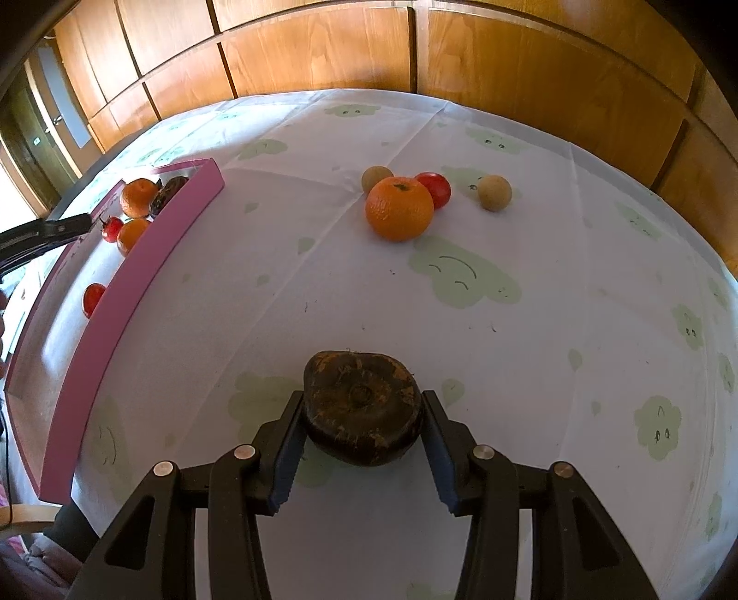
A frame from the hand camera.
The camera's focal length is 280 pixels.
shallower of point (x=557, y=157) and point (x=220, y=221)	point (x=220, y=221)
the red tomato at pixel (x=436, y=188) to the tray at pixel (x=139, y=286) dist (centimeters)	21.0
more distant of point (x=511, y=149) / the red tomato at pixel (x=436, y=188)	point (x=511, y=149)
